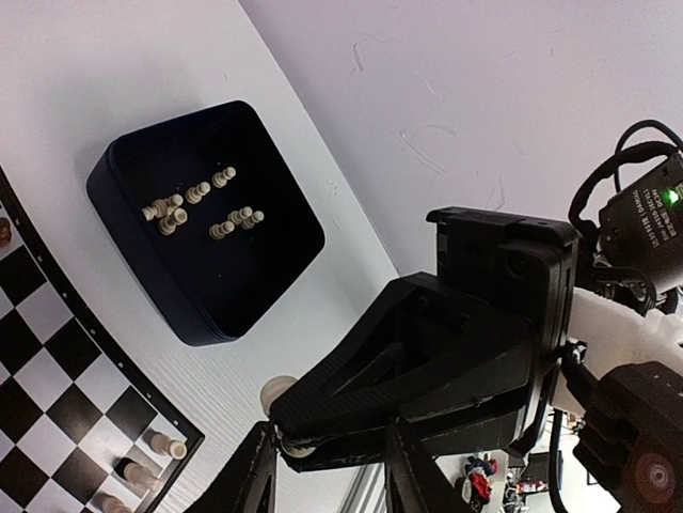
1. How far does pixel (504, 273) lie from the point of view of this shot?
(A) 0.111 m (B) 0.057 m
(A) 0.111 m
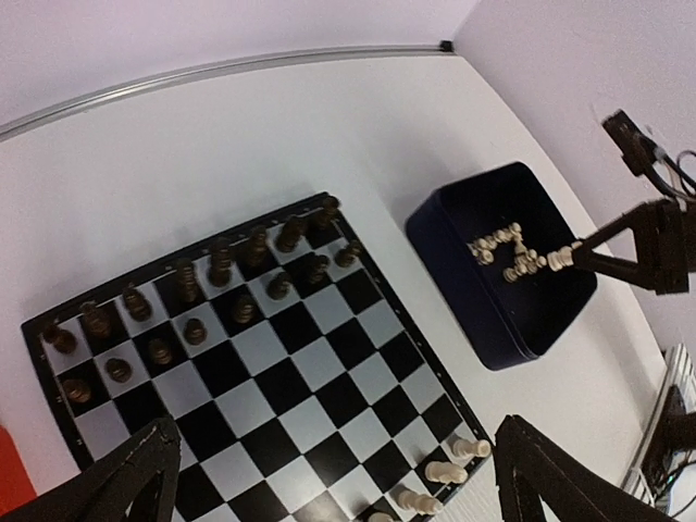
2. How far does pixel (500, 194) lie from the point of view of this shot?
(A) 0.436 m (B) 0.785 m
(A) 0.436 m
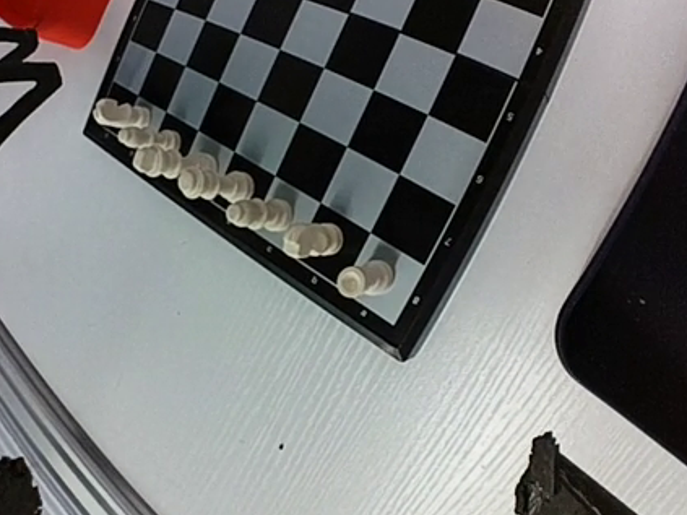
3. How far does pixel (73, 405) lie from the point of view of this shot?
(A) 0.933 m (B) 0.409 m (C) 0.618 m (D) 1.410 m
(B) 0.409 m
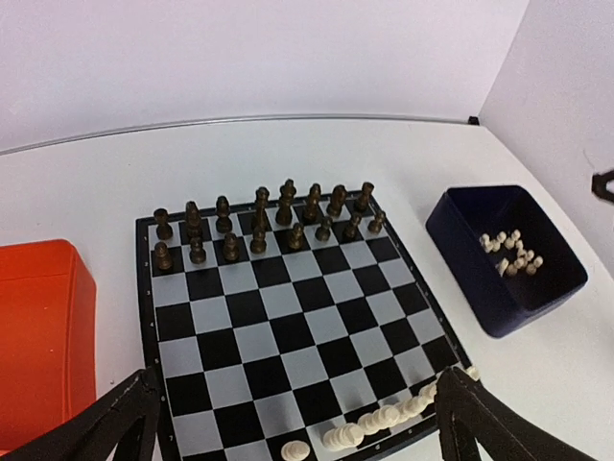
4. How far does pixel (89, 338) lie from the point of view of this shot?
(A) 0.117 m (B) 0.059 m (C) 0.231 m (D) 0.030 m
(C) 0.231 m
